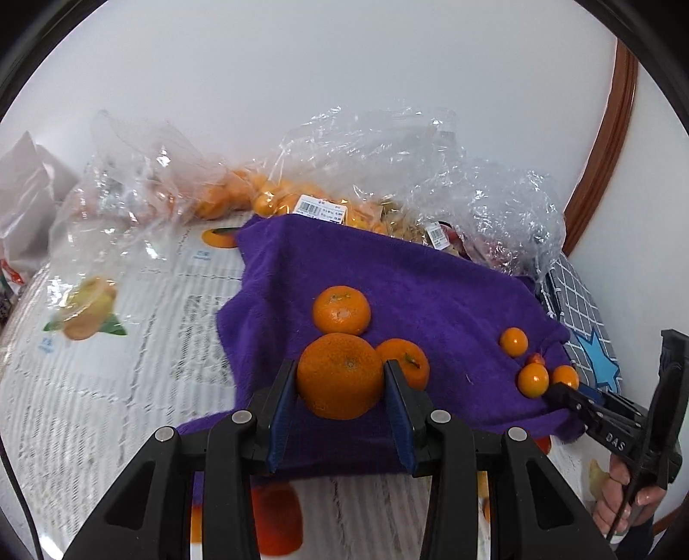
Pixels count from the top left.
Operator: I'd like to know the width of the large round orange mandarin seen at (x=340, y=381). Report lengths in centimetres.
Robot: 3.7
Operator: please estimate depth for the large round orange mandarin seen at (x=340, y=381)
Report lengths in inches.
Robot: 4.0
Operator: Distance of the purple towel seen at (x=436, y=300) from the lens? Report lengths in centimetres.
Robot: 27.3
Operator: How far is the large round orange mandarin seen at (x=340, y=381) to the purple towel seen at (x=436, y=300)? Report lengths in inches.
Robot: 8.0
